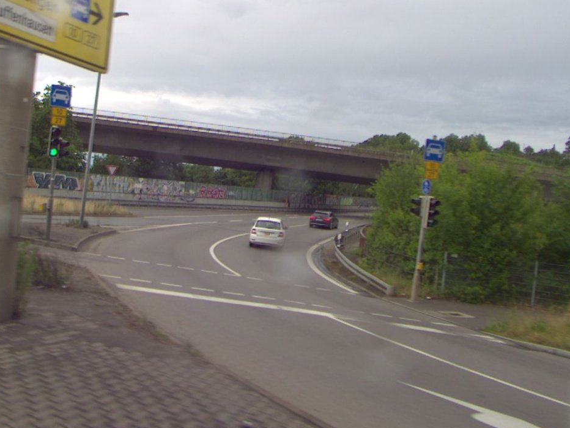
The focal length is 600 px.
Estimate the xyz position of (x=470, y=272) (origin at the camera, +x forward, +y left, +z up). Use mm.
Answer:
(19495, -5471, -1710)

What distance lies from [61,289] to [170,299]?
2.35m

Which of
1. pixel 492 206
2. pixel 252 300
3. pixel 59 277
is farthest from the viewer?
pixel 492 206

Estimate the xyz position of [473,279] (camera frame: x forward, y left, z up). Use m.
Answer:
(19.62, -5.61, -1.92)

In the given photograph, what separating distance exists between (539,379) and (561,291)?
11.1 m

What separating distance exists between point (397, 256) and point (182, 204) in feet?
135

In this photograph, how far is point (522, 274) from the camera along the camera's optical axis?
19.4 metres

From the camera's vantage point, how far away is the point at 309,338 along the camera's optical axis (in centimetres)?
920

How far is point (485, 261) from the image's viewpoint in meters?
19.4

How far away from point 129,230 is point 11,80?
39.8 ft

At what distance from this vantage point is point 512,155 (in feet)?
65.3

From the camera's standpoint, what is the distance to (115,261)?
15478 millimetres

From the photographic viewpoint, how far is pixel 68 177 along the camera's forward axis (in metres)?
50.7

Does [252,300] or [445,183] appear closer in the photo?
[252,300]

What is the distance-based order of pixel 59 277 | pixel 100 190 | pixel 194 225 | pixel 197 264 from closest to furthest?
pixel 59 277 → pixel 197 264 → pixel 194 225 → pixel 100 190

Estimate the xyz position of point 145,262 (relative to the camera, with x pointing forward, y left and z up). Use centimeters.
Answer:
(1663, 395, -131)

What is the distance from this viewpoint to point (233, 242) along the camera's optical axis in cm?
3073

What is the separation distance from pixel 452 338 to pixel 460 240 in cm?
732

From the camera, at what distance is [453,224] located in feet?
62.7

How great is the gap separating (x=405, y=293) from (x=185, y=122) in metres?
61.9

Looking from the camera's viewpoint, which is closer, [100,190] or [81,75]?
[81,75]

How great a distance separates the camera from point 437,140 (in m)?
18.5

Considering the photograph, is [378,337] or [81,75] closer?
[378,337]
